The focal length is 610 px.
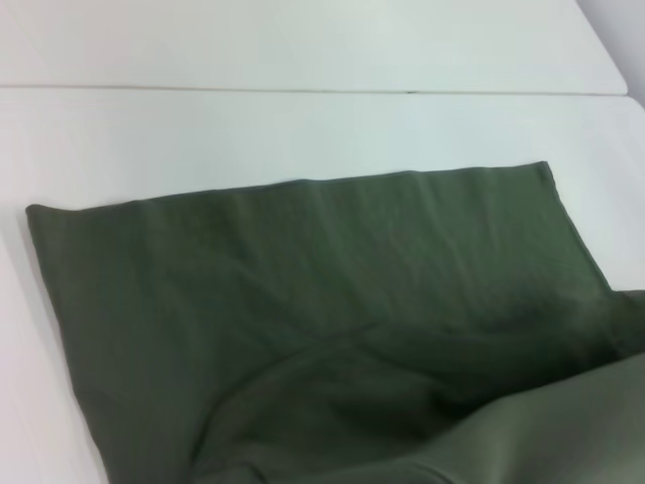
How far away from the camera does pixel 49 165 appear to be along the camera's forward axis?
0.37 m

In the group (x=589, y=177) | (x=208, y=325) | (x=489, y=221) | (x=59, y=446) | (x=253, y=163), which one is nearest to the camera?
(x=59, y=446)

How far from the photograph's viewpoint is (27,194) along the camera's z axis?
35.1cm

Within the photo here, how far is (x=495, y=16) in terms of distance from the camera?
0.76 metres

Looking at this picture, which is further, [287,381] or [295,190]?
[295,190]

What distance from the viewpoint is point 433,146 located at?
573mm

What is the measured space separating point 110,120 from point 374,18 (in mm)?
325

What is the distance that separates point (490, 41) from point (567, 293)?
1.080 feet

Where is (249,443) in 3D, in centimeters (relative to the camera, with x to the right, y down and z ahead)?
(-3.7, 10.8, 33.8)

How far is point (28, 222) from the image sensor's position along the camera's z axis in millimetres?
343

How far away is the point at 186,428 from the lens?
332mm

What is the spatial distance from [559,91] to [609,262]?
24.1cm

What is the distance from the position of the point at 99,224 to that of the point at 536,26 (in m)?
0.67

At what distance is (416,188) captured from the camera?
20.86 inches

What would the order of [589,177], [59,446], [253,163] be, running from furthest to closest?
[589,177] > [253,163] > [59,446]

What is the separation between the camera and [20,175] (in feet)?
1.16

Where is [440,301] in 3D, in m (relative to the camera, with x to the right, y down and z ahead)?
(0.097, 0.044, 0.476)

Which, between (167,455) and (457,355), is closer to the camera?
(167,455)

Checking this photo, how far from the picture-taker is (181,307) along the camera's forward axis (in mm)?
362

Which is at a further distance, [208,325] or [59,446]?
[208,325]

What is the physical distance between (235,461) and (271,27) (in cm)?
36.4

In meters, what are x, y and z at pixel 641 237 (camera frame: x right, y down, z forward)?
(0.362, -0.009, 0.691)

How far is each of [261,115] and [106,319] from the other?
210 mm
